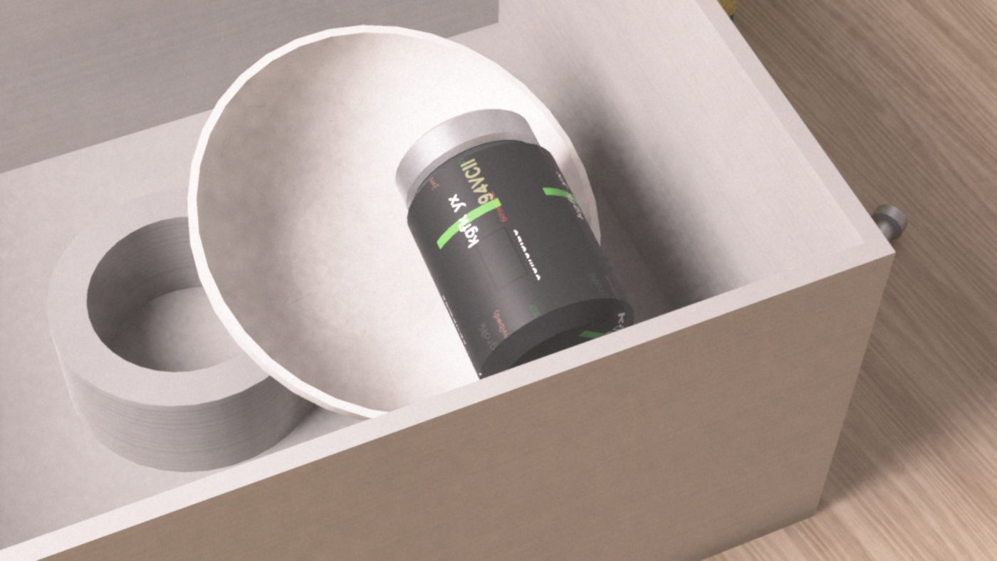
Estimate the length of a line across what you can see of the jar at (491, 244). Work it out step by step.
True size ≈ 5.8 cm
Edge pixels: (430, 273), (577, 205)
Size in the image = √((577 − 430)² + (273 − 205)²) = 162 px
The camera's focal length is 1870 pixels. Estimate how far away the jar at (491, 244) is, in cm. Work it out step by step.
Distance from the camera = focal length × true size ÷ size in the image = 1870 × 5.8 ÷ 162 = 67.0 cm
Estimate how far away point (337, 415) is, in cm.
75.5
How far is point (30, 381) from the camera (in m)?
0.762
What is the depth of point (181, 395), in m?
0.702
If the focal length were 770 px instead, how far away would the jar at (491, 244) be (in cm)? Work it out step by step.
Distance from the camera = focal length × true size ÷ size in the image = 770 × 5.8 ÷ 162 = 27.6 cm
